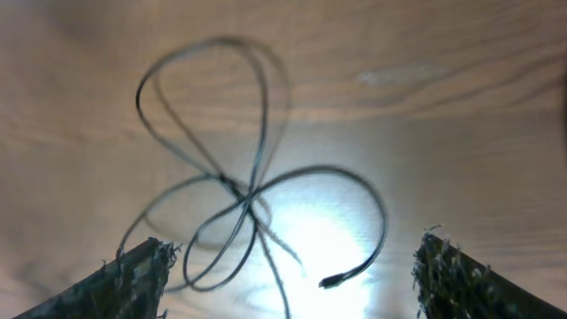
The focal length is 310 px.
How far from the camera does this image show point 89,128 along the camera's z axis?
0.431 m

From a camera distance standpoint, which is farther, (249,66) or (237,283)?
(237,283)

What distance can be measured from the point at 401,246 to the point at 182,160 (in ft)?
0.924

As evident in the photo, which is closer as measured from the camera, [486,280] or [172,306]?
[486,280]

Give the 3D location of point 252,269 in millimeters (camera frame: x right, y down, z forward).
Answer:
(-40, 141, 404)

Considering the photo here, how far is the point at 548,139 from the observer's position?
289mm

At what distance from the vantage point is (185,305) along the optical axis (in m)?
0.446

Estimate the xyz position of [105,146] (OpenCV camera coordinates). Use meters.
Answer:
(-0.245, -0.017, 0.429)

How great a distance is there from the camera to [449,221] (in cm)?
32.7

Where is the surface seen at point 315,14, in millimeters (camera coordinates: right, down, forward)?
(34, -151, 323)

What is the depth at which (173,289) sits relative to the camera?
44.7 cm

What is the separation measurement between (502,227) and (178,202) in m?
0.375

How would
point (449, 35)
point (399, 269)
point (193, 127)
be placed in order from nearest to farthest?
point (449, 35)
point (399, 269)
point (193, 127)

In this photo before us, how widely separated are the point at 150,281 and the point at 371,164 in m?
0.286

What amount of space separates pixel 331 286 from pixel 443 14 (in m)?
0.318

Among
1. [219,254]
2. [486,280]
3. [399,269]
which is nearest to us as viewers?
[486,280]

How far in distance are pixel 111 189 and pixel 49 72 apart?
183 mm

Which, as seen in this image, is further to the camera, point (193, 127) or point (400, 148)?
point (193, 127)

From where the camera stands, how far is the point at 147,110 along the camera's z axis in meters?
0.400

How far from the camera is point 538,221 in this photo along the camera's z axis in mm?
304

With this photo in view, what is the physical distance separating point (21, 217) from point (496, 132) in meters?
0.672

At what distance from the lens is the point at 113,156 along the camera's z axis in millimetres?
429

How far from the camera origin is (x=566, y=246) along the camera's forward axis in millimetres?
302
